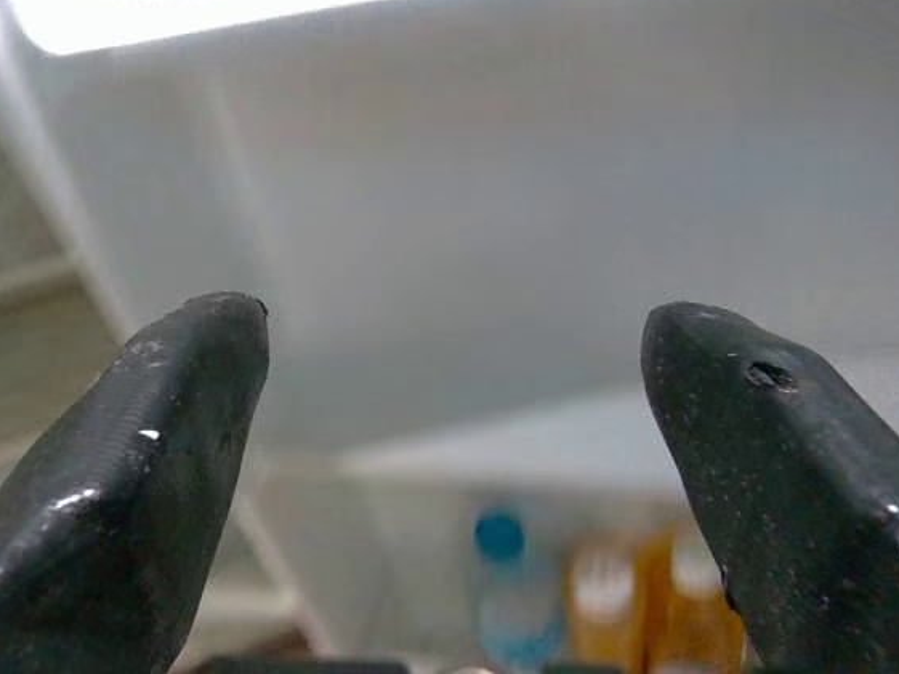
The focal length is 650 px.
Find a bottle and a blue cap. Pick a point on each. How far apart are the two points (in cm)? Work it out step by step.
Bottle: at (520, 613), depth ≈ 45.7 cm
Blue cap: at (497, 529), depth ≈ 41.9 cm
Gap in the image plane ≈ 7.7 cm
Depth gap = 45.7 - 41.9 = 3.8 cm
Total distance = √(gap in the image plane² + depth gap²) = √(7.7² + 3.8²) = 8.6 cm
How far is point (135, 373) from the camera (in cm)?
6.9
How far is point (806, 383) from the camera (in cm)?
7.0
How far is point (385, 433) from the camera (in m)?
0.377
